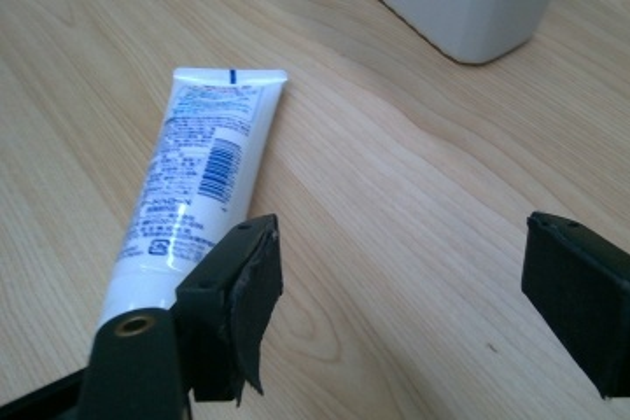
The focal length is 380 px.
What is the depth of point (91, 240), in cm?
17.1
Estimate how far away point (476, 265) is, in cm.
17.0
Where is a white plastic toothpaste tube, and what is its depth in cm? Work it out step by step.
Pixel: (196, 189)
Endpoints: (143, 183), (246, 214)
Span in pixels = √((246 - 143)² + (214 - 183)²) = 108 px
True span ≈ 4.3 cm
Depth = focal length × true span / span in pixels = 380 × 4.3 / 108 = 15.1 cm
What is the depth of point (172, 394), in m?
0.048
